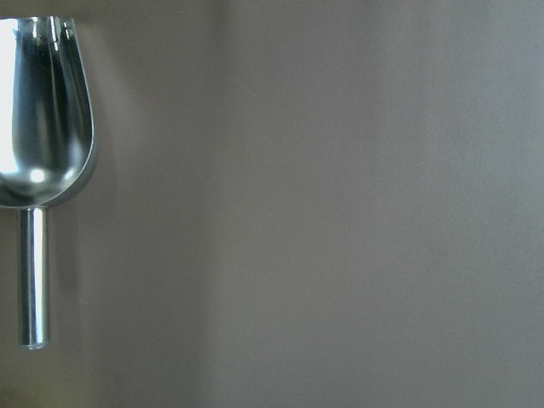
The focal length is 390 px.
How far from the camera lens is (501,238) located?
0.307 m

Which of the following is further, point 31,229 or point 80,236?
point 80,236

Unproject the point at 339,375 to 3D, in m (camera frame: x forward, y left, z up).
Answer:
(0.318, -0.054, -0.140)

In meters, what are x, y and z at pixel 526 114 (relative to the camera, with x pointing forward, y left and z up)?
(0.299, -0.193, 0.067)

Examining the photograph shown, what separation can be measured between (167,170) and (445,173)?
0.216 metres

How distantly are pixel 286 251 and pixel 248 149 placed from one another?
8.5 cm

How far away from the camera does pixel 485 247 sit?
308 mm

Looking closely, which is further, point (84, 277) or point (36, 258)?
point (84, 277)

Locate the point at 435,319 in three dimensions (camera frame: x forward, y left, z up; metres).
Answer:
(0.313, -0.130, -0.093)

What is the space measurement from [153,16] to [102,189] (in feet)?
0.453

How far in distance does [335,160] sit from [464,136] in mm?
100

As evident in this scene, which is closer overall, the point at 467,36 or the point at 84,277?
the point at 467,36

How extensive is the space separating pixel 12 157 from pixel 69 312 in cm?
12.9

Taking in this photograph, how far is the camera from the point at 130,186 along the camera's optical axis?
1.012 feet

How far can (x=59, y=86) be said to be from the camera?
0.964 feet

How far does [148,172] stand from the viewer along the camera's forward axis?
0.307 meters

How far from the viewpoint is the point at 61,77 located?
0.295 meters

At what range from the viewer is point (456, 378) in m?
0.317

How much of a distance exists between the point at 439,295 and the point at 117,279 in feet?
0.841

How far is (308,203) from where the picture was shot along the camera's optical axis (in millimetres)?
307

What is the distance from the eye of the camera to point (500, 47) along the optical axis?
29.5 cm
